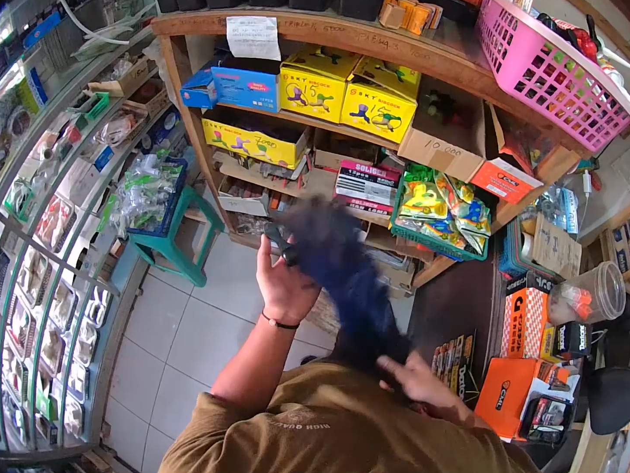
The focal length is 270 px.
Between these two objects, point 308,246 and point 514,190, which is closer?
point 308,246

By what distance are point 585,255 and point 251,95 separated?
1.756 m

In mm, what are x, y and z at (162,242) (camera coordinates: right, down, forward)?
(-647, 26, 995)

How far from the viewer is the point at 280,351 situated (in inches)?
13.84

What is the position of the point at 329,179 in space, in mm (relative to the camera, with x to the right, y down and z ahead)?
(43, -178, 825)

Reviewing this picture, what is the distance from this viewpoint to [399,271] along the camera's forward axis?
3.999 feet

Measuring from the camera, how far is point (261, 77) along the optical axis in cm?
50.9

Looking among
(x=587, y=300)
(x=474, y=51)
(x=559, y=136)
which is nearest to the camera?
(x=559, y=136)

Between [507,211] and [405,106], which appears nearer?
[405,106]

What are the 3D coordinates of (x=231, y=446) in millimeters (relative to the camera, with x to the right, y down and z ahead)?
(-81, 187, 177)

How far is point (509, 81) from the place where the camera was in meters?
0.269

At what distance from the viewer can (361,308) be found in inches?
12.58

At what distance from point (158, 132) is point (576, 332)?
1.865 m

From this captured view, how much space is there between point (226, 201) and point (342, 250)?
0.796 meters

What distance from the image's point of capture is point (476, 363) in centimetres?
58.4

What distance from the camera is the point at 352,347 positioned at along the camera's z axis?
13.10 inches

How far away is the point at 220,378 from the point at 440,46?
0.626m

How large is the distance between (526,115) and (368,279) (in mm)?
413

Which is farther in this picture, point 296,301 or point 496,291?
point 496,291

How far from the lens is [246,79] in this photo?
0.525 meters

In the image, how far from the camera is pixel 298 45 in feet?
1.688

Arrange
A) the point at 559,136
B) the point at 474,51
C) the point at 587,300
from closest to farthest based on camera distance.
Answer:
1. the point at 559,136
2. the point at 474,51
3. the point at 587,300

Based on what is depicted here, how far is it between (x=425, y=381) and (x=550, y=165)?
1.744ft
